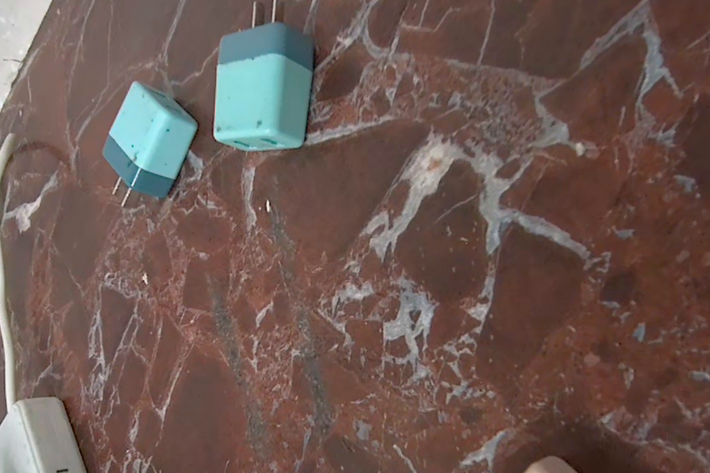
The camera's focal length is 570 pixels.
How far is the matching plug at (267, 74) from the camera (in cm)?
27.0
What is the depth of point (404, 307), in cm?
23.0
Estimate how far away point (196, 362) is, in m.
0.305
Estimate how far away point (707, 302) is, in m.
0.167
